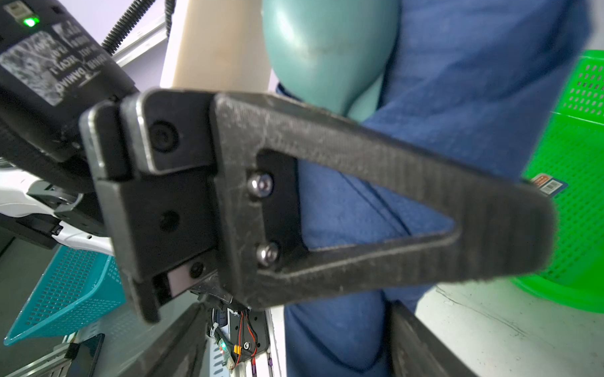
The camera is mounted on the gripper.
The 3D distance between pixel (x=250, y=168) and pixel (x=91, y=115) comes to 0.042 m.
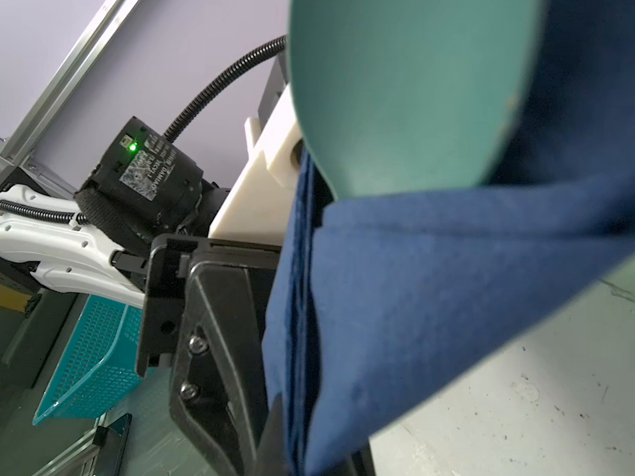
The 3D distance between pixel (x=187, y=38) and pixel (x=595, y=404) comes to 0.584 m.
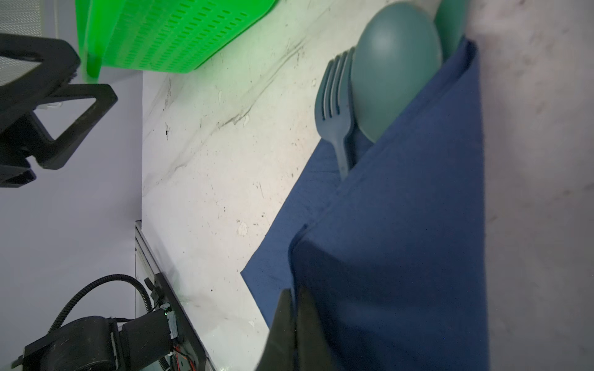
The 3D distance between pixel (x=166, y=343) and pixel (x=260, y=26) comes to 0.387 m.
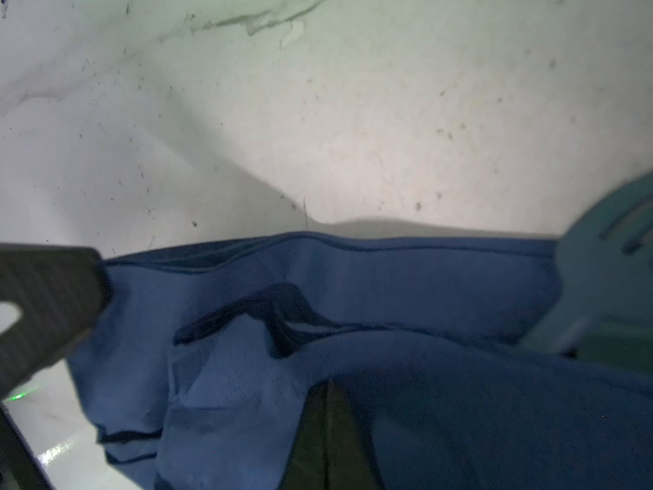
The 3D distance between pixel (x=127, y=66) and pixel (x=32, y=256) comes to 0.115 m.
